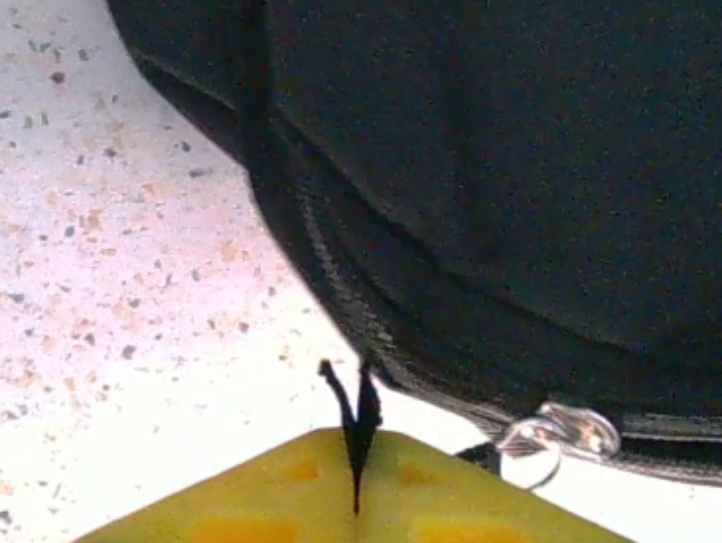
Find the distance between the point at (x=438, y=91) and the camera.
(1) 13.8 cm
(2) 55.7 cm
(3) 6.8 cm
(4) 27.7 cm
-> 1
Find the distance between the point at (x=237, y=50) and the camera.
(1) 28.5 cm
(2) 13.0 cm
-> 2
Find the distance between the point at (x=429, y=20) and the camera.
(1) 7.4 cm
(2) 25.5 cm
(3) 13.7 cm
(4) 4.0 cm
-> 3
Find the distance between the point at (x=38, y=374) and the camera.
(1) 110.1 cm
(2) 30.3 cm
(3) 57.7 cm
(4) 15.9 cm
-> 4
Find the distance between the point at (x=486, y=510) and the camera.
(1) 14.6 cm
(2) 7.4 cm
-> 2
